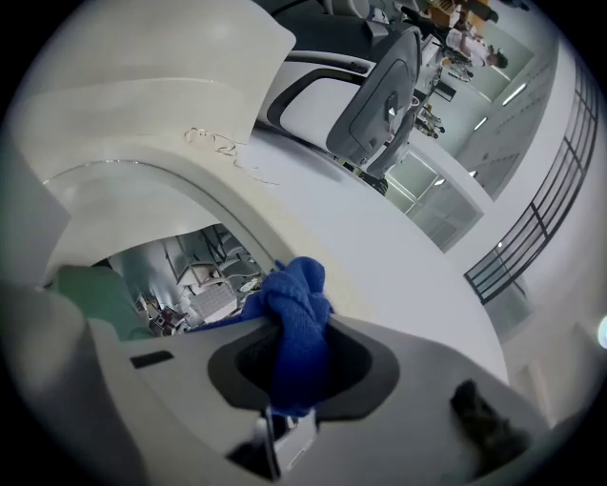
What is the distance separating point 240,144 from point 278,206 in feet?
1.535

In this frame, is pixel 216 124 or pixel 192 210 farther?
pixel 192 210

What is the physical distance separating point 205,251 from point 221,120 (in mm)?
1688

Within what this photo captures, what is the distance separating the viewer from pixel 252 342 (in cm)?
6.4

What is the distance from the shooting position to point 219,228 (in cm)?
131.4

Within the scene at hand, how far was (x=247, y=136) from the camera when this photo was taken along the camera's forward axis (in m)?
0.451

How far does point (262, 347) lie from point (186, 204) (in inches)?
26.25

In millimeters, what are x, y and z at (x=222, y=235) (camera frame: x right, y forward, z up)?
(-799, 1316, 71)

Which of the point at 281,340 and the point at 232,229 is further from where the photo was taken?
the point at 232,229

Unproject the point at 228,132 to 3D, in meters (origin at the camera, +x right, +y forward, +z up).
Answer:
(-0.245, 0.371, 0.357)

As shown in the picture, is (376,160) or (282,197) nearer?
(282,197)

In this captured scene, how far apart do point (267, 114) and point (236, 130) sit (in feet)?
1.026

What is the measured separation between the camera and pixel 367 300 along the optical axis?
0.429 feet

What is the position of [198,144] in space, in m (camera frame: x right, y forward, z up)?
(-0.207, 0.215, 0.194)

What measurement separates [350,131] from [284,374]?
2.132 ft

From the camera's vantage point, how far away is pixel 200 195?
180 millimetres

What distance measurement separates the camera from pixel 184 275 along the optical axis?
127.5 centimetres

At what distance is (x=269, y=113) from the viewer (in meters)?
0.554

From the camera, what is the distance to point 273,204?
170 millimetres

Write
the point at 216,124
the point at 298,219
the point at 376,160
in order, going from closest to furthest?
the point at 298,219 → the point at 216,124 → the point at 376,160

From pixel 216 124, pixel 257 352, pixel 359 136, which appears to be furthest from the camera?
pixel 359 136

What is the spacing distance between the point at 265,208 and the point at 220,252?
1.471 meters

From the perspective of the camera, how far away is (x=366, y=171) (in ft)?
3.886
